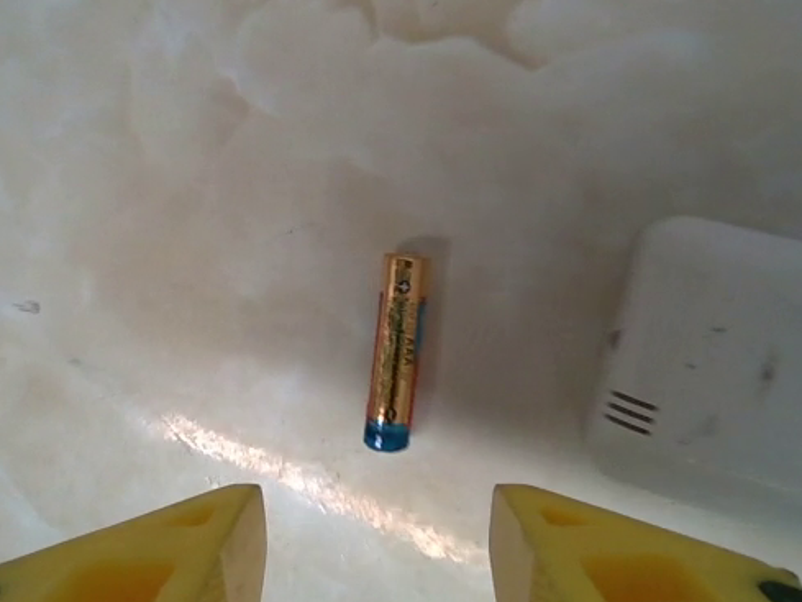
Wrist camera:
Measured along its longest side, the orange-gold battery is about 1.7 inches.
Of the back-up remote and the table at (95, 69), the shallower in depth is the back-up remote.
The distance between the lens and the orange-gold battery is 5.4 inches.
